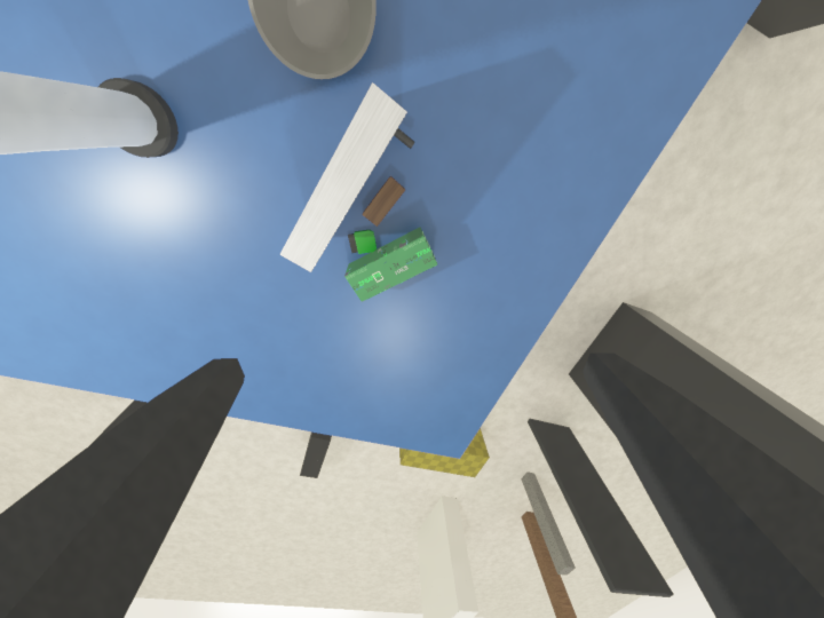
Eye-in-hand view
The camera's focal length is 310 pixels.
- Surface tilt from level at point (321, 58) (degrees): 49°
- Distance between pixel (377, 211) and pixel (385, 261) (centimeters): 8 centimeters
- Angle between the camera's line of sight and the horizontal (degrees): 61°
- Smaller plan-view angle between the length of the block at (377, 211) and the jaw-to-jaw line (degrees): 49°
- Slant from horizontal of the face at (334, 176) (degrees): 0°
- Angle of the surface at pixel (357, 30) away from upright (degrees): 40°
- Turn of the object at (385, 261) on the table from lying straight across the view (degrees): 27°
